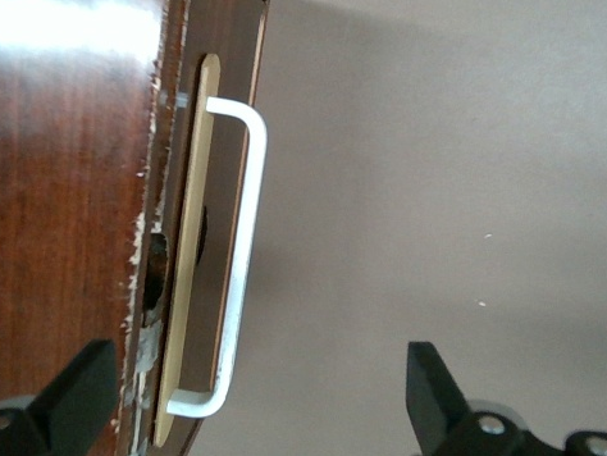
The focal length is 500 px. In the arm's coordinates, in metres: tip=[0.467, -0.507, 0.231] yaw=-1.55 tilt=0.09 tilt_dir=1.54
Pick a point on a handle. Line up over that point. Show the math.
Handle: pixel (187, 404)
Where the gripper would land: (307, 231)
Gap right in the image ≈ -0.053 m
Gap up in the image ≈ -0.060 m
Image right, in the arm's axes = (cos(yaw), sin(yaw)) = (cos(-1.55), sin(-1.55)) = (0.021, -1.000)
Image up, in the arm's axes = (-sin(yaw), cos(yaw)) = (1.000, 0.021)
Move = gap right × image right + gap up × image up = -0.053 × (0.021, -1.000) + (-0.060) × (1.000, 0.021) = (-0.061, 0.052) m
New position = tip + move = (0.467, -0.507) + (-0.061, 0.052) = (0.406, -0.455) m
Length of the move = √((-0.061)² + 0.052²) = 0.080 m
Already lined up (within 0.02 m)? 0.080 ≥ 0.02, so no
